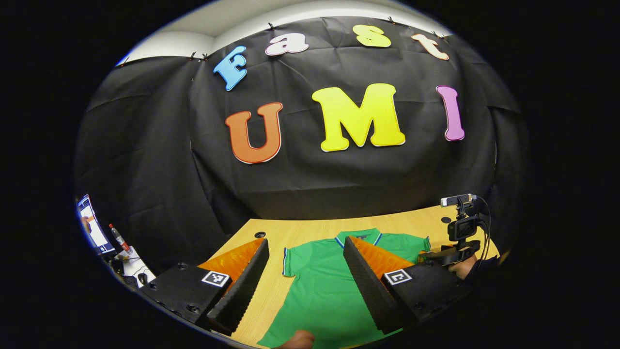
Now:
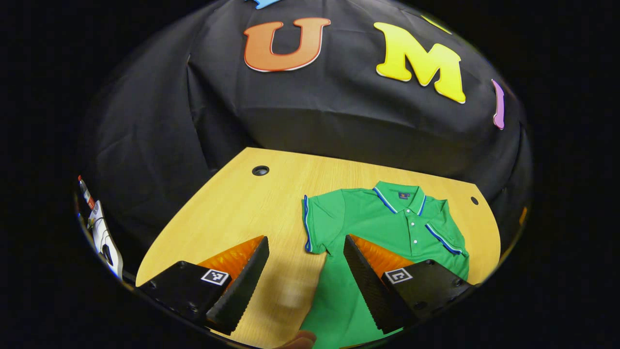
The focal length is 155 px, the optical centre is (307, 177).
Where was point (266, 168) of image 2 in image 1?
[264, 233]
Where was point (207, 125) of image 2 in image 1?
[218, 202]
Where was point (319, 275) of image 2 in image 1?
[287, 291]
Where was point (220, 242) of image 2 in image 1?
hidden
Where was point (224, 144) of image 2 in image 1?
[233, 217]
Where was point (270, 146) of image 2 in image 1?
[266, 217]
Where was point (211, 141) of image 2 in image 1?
[224, 214]
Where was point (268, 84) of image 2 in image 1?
[254, 174]
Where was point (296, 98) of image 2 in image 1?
[274, 182]
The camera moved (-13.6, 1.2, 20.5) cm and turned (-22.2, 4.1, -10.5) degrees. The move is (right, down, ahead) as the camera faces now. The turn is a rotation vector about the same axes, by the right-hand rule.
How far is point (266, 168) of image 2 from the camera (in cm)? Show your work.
Match in image 1: (264, 233)
Lens distortion: too large to triangulate
Estimated depth ≈ 43.1 cm
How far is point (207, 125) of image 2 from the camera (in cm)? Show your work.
Match in image 1: (218, 202)
Lens distortion: too large to triangulate
Estimated depth ≈ 48.4 cm
